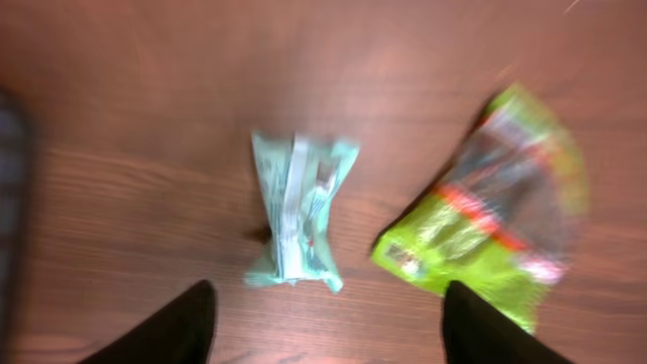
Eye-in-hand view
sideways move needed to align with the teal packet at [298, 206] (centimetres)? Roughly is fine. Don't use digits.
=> left two centimetres
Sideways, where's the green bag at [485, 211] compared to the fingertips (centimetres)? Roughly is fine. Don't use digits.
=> right fourteen centimetres
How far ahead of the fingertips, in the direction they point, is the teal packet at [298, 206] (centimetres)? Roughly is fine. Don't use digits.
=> fifteen centimetres
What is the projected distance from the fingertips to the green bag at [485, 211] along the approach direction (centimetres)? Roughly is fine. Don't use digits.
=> seventeen centimetres
